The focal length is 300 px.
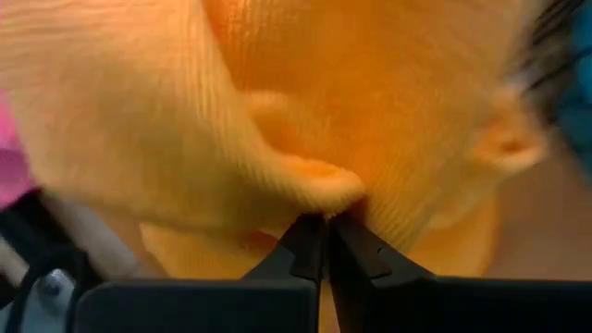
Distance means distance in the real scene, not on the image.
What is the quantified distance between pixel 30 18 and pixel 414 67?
0.12m

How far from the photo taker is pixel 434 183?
0.329 ft

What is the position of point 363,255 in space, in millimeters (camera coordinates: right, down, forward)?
(15, 20, 69)

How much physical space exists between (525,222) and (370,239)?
7.74 inches

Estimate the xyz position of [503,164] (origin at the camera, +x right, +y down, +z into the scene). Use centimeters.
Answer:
(9.6, -0.2, 13.9)

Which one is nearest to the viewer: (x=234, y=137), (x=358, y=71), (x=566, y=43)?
(x=234, y=137)

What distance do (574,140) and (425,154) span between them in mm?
170

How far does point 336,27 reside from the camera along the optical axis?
0.11 m

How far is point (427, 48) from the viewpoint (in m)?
0.10

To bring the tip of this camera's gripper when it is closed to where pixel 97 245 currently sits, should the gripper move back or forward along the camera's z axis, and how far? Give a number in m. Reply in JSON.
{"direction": "forward", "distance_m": 0.098}

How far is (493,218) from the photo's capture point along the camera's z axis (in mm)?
208

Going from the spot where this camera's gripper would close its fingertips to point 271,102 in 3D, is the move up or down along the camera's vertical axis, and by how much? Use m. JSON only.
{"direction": "up", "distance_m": 0.043}

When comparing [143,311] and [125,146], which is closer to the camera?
[143,311]

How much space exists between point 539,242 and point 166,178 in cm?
25.1

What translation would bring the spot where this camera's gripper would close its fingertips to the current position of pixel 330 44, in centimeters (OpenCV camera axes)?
(0.2, -6.5, 0.0)

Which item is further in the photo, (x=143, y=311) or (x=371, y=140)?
(x=371, y=140)

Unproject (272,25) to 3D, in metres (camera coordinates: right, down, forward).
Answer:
(-0.009, -0.051, 0.106)

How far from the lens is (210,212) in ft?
0.33

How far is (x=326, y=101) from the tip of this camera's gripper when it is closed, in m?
0.04

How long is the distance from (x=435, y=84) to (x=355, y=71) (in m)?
0.03

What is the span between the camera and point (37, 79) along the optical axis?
9.3 centimetres

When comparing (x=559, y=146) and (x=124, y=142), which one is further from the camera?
(x=559, y=146)

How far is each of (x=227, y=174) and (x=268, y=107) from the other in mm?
32

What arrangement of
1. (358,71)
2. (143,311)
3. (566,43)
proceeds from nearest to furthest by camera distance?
(143,311), (358,71), (566,43)

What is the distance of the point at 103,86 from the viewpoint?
3.55 inches

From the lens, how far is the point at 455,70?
101 millimetres

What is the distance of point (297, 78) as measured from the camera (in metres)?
0.11
